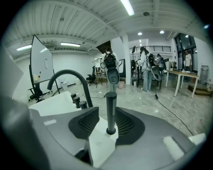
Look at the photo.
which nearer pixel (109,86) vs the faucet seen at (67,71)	the faucet seen at (67,71)
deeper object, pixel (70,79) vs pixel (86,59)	pixel (86,59)
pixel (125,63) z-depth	8.6 ft
